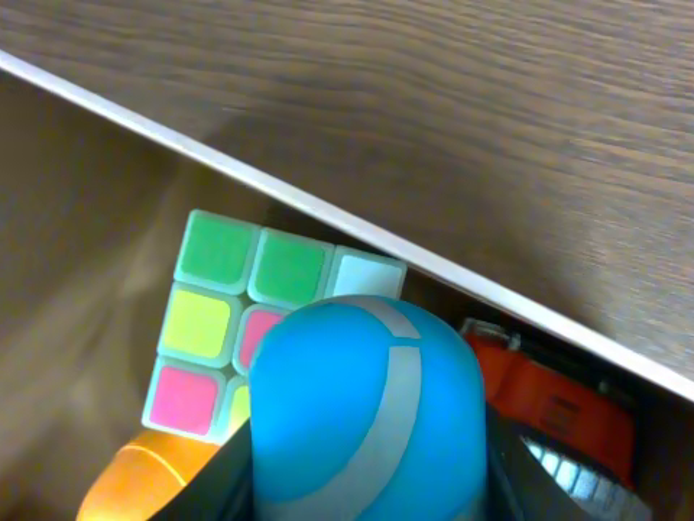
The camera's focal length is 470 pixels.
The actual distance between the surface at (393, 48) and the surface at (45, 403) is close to 20cm.
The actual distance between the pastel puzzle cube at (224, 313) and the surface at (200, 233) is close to 2cm.
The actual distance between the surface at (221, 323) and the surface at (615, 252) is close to 14cm.
